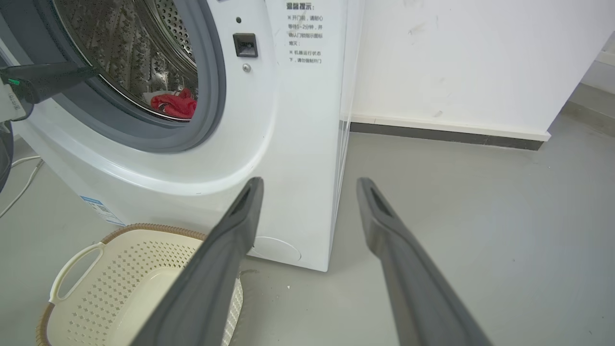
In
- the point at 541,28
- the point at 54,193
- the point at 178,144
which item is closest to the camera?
the point at 178,144

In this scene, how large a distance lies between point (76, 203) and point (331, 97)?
35.68 inches

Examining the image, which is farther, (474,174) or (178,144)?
(474,174)

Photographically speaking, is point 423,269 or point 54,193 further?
point 54,193

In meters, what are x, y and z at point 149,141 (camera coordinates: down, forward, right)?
(-0.046, 0.369, -0.249)

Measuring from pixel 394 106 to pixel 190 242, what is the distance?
30.24 inches

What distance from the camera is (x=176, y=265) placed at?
0.541m

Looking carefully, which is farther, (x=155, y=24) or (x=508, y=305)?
(x=155, y=24)

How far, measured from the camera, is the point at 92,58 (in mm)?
410

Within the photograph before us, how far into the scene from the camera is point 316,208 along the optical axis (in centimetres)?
36.1

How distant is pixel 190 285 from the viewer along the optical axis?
0.061m

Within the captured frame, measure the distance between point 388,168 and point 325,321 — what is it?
50.9 centimetres

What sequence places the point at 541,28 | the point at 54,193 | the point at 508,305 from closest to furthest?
the point at 508,305
the point at 541,28
the point at 54,193

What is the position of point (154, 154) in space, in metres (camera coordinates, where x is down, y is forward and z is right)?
(-0.027, 0.391, -0.256)

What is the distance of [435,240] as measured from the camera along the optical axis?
59.1 cm

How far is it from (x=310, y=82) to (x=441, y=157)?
2.494 ft

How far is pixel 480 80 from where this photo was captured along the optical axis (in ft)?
2.323

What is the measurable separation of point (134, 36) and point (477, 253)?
0.987 m

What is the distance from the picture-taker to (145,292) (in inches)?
20.33

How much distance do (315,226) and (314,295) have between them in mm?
210

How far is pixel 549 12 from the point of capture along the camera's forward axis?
553mm

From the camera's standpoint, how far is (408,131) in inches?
35.13

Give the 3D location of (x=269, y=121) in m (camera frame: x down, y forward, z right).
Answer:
(-0.059, 0.281, -0.043)
